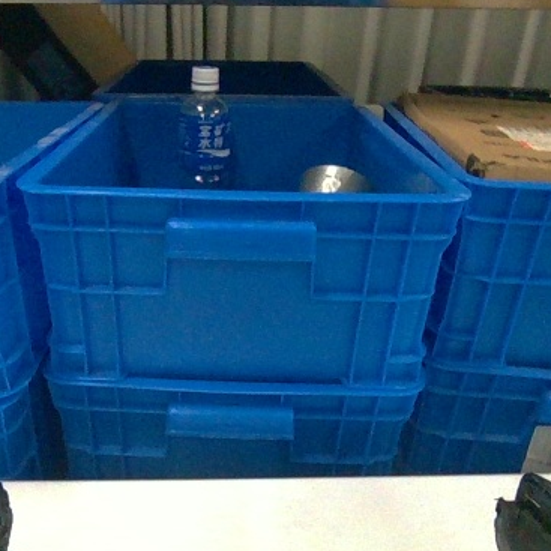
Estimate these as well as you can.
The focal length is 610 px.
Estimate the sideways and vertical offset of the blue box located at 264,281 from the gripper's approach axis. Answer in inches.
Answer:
right 1.3 inches and down 4.4 inches
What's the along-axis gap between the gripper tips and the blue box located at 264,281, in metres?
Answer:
~0.333 metres
